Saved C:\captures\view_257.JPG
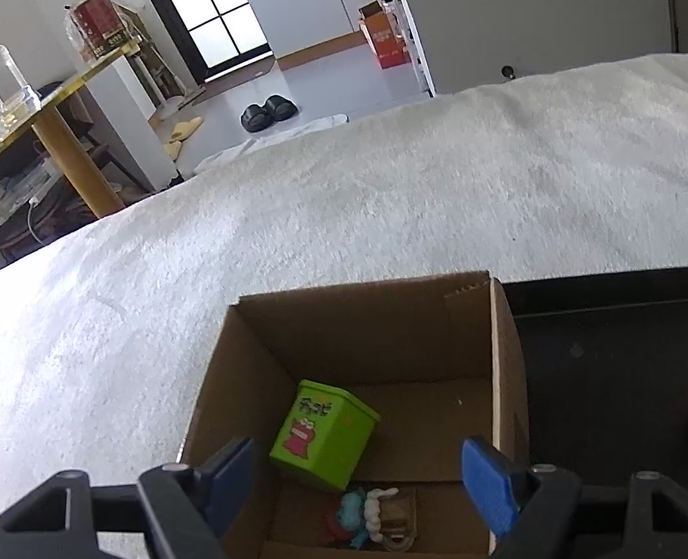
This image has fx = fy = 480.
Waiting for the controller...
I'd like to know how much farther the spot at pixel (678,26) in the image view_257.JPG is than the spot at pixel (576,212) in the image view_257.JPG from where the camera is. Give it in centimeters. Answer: 79.4 cm
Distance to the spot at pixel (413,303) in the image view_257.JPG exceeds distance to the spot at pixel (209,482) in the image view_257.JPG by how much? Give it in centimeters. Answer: 14.6 cm
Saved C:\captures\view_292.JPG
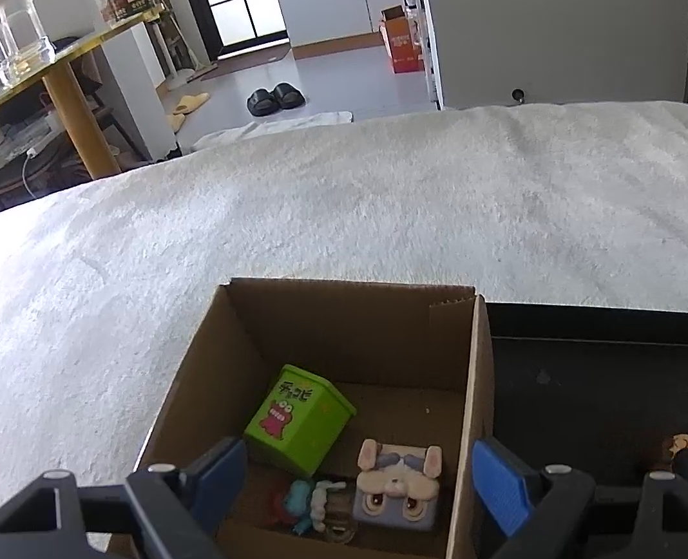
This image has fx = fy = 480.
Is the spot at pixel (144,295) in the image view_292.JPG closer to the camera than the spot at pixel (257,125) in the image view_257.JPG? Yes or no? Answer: yes
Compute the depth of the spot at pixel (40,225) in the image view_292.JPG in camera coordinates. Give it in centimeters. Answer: 72.0 cm
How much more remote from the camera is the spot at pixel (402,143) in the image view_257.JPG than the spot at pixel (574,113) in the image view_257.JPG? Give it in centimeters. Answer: 8.0 cm
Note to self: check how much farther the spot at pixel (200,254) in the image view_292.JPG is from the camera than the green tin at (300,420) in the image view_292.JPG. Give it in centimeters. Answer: 26.2 cm
